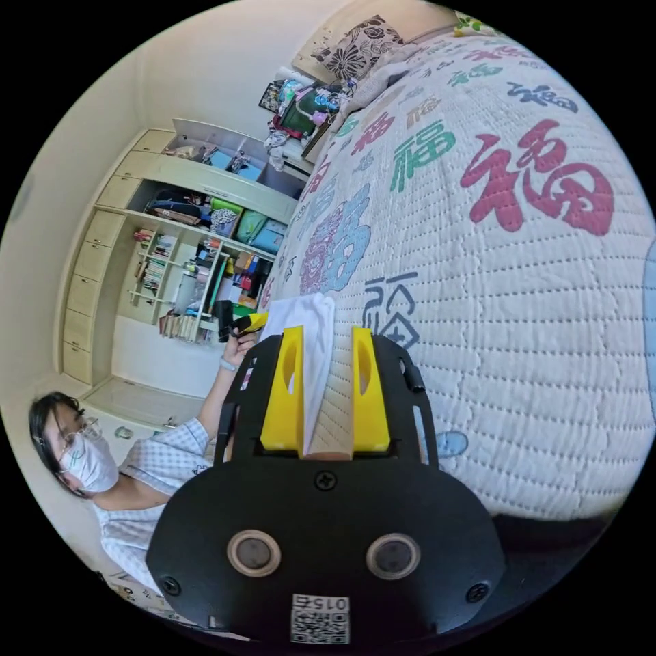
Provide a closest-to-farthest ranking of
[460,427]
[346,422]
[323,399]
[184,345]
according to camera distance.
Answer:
[460,427] → [346,422] → [323,399] → [184,345]

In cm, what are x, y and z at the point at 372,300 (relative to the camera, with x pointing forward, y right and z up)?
(15.5, 3.6, 2.7)

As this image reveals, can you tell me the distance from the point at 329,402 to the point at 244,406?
115 mm

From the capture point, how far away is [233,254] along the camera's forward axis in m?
1.911

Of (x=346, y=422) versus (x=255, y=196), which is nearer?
(x=346, y=422)

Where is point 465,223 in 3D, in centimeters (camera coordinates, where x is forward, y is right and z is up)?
(8.8, 8.4, 6.7)

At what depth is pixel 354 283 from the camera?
0.182 meters

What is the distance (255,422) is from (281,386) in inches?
0.76

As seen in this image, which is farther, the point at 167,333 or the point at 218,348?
the point at 218,348

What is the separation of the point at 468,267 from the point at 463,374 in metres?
0.058

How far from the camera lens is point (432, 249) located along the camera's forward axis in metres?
0.109

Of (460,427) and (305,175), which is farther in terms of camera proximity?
(305,175)

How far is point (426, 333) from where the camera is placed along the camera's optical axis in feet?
0.343

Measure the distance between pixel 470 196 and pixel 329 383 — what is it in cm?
19.1

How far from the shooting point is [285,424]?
0.065 meters

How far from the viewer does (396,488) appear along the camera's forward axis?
0.136 feet

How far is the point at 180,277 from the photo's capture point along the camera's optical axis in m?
1.918

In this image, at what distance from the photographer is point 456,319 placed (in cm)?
8.9

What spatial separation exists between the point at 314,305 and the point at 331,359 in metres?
0.081

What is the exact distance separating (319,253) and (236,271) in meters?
2.112

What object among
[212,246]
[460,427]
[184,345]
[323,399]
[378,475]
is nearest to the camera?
[378,475]

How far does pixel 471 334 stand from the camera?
0.080 metres

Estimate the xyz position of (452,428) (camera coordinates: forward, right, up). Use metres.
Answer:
(0.077, 0.061, -0.047)
